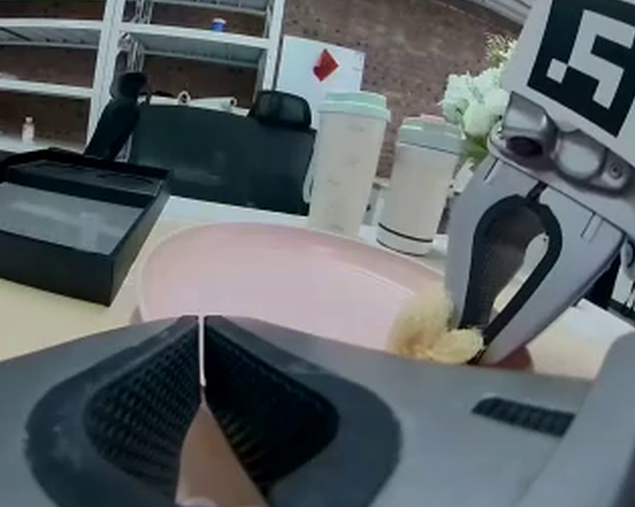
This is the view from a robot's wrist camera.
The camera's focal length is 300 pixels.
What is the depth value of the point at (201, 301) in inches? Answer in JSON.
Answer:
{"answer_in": 7.8}
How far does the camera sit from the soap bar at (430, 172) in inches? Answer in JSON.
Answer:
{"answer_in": null}
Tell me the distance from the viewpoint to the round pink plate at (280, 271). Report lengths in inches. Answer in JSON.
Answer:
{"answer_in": 10.9}
